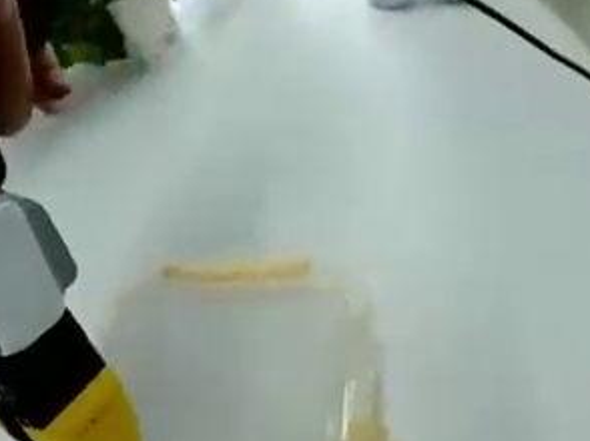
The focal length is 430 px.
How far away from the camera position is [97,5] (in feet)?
1.434

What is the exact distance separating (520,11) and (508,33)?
0.080 m

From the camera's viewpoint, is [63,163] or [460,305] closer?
[460,305]

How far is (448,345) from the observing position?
0.193 metres

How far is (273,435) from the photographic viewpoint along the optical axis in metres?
0.184

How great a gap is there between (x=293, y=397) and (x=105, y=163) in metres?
0.312

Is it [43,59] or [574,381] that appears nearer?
[43,59]

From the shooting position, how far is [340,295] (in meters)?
0.228

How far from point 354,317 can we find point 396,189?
0.311ft

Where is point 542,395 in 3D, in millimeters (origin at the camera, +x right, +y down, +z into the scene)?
(118, 76, 163)

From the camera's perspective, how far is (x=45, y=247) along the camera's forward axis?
81mm

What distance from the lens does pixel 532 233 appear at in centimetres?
22.3

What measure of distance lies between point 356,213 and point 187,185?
5.48 inches

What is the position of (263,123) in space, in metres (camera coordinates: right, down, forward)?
(-0.026, -0.084, 0.357)

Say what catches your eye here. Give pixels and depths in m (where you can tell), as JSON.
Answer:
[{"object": "clear plastic container", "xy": [255, 427]}, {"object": "white table", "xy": [546, 287], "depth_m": 0.199}, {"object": "black cable", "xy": [522, 31]}]

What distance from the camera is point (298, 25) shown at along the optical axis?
49.3 cm

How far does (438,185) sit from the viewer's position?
0.264 m

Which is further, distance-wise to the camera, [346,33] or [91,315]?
[346,33]
